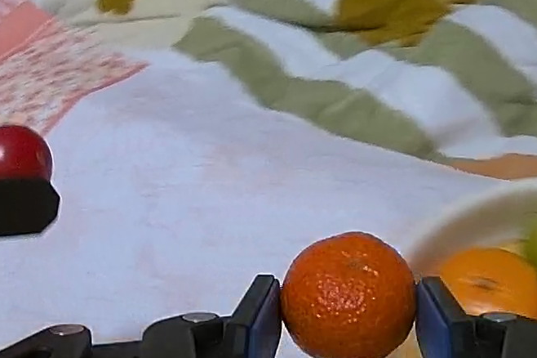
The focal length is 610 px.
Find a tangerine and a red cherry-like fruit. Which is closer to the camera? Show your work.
Tangerine: at (346, 290), depth ≈ 13.0 cm
Red cherry-like fruit: at (6, 149), depth ≈ 17.2 cm
Compare the depths: 13.0 < 17.2
Answer: tangerine
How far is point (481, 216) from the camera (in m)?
0.300
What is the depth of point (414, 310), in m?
0.134
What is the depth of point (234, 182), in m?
0.356
